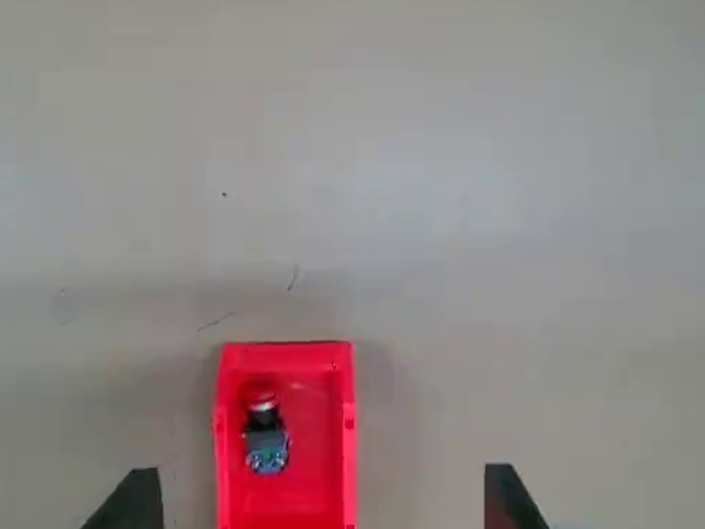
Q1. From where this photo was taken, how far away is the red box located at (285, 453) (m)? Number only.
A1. 0.484

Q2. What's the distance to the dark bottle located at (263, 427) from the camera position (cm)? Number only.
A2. 47.5

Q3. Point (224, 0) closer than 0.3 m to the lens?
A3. no

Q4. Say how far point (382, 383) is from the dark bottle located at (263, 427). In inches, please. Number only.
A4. 4.6

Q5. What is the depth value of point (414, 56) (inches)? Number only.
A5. 19.5

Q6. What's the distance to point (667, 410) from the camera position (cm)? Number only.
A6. 52.7

